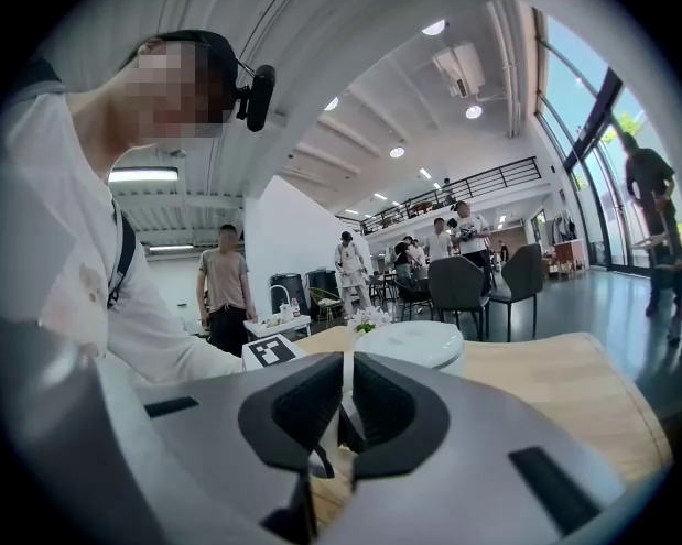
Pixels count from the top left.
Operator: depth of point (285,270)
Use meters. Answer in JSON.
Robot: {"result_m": 3.26}
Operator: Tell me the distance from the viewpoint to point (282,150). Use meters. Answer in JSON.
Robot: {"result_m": 1.65}
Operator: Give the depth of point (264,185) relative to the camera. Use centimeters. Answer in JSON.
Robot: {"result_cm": 227}
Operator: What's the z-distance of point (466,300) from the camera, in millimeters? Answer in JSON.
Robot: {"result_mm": 1043}
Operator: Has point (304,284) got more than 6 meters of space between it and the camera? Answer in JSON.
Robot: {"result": false}
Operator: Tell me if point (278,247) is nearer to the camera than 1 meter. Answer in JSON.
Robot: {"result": false}
